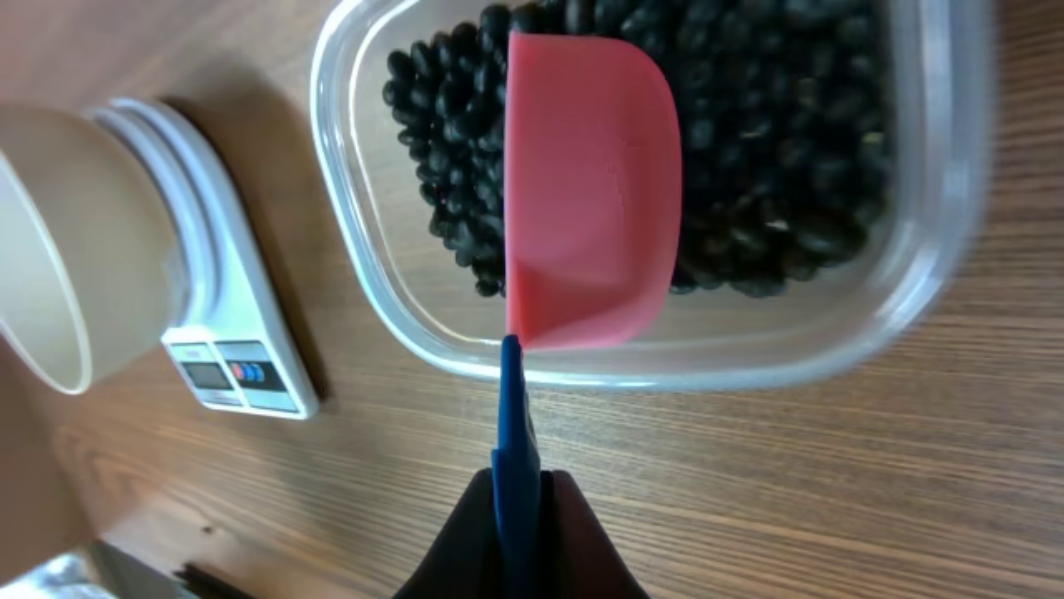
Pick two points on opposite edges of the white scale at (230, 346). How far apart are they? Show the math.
Real span ≈ 21.7 cm
Opposite edges: (133, 100), (257, 415)
Span in pixels = √((257 - 133)² + (415 - 100)²) = 339 px
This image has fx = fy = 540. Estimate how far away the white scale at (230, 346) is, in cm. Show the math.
Depth = focal length · real span / span in pixels = 540 · 21.7 / 339 = 34.6 cm
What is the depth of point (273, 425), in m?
0.42
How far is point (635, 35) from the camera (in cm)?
14.0
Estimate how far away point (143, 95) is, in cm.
35.2
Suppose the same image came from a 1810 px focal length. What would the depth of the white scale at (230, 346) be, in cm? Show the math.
Depth = focal length · real span / span in pixels = 1810 · 21.7 / 339 = 115.9 cm
